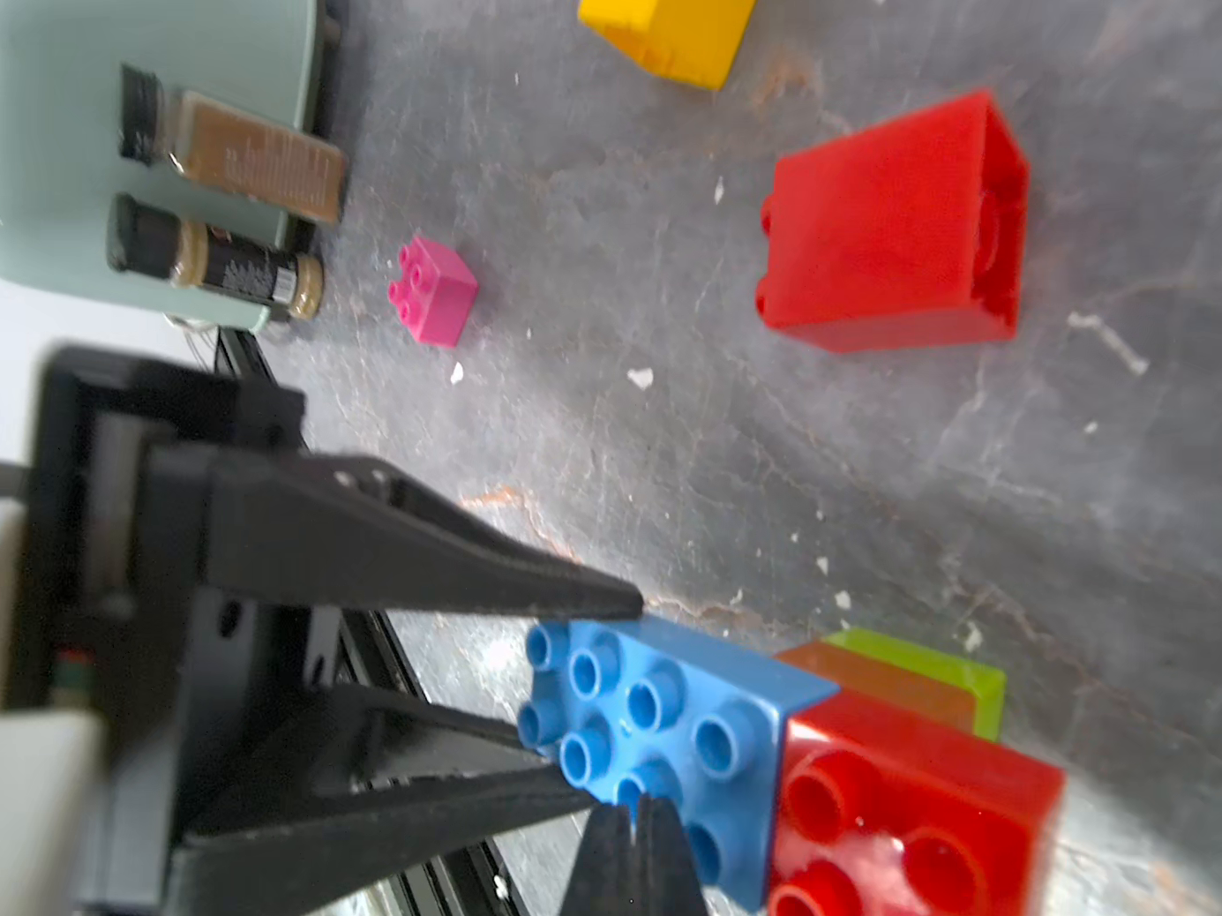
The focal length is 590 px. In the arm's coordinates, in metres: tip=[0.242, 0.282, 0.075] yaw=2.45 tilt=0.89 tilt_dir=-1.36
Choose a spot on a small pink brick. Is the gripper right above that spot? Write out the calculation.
Small pink brick: pixel (437, 291)
Spot straight below the gripper: (827, 727)
Gap right in the picture ≈ -0.162 m
Gap up in the picture ≈ 0.135 m
Picture right, in the arm's axes = (cos(yaw), sin(yaw)) = (cos(2.45), sin(2.45)) = (-0.770, 0.638)
Picture up, in the arm's axes = (-sin(yaw), cos(yaw)) = (-0.638, -0.770)
Move = gap right * picture right + gap up * picture up = -0.162 * (-0.770, 0.638) + 0.135 * (-0.638, -0.770) = (0.039, -0.207) m
Target = tip + move = (0.242, 0.282) + (0.039, -0.207) = (0.281, 0.075) m
Distance to move = sqrt(0.039^2 + (-0.207)^2) = 0.211 m
Lined up (within 0.02 m)? 0.211 >= 0.02, so no
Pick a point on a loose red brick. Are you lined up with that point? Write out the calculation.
Loose red brick: pixel (891, 230)
Spot straight below the gripper: (827, 727)
Gap right in the picture ≈ 0.029 m
Gap up in the picture ≈ 0.094 m
Picture right, in the arm's axes = (cos(yaw), sin(yaw)) = (cos(2.45), sin(2.45)) = (-0.770, 0.638)
Picture up, in the arm's axes = (-sin(yaw), cos(yaw)) = (-0.638, -0.770)
Move = gap right * picture right + gap up * picture up = 0.029 * (-0.770, 0.638) + 0.094 * (-0.638, -0.770) = (-0.082, -0.054) m
Target = tip + move = (0.242, 0.282) + (-0.082, -0.054) = (0.160, 0.228) m
Distance to move = sqrt((-0.082)^2 + (-0.054)^2) = 0.098 m
Lined up (within 0.02 m)? 0.098 >= 0.02, so no
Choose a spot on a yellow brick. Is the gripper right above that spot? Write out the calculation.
Yellow brick: pixel (669, 18)
Spot straight below the gripper: (827, 727)
Gap right in the picture ≈ -0.027 m
Gap up in the picture ≈ 0.164 m
Picture right, in the arm's axes = (cos(yaw), sin(yaw)) = (cos(2.45), sin(2.45)) = (-0.770, 0.638)
Picture up, in the arm's axes = (-sin(yaw), cos(yaw)) = (-0.638, -0.770)
Move = gap right * picture right + gap up * picture up = -0.027 * (-0.770, 0.638) + 0.164 * (-0.638, -0.770) = (-0.084, -0.144) m
Target = tip + move = (0.242, 0.282) + (-0.084, -0.144) = (0.158, 0.138) m
Distance to move = sqrt((-0.084)^2 + (-0.144)^2) = 0.167 m
Lined up (within 0.02 m)? 0.167 >= 0.02, so no
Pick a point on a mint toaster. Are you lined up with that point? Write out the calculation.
Mint toaster: pixel (76, 103)
Spot straight below the gripper: (827, 727)
Gap right in the picture ≈ -0.348 m
Gap up in the picture ≈ 0.244 m
Picture right, in the arm's axes = (cos(yaw), sin(yaw)) = (cos(2.45), sin(2.45)) = (-0.770, 0.638)
Picture up, in the arm's axes = (-sin(yaw), cos(yaw)) = (-0.638, -0.770)
Move = gap right * picture right + gap up * picture up = -0.348 * (-0.770, 0.638) + 0.244 * (-0.638, -0.770) = (0.112, -0.410) m
Target = tip + move = (0.242, 0.282) + (0.112, -0.410) = (0.354, -0.128) m
Distance to move = sqrt(0.112^2 + (-0.410)^2) = 0.425 m
Lined up (within 0.02 m)? 0.425 >= 0.02, so no
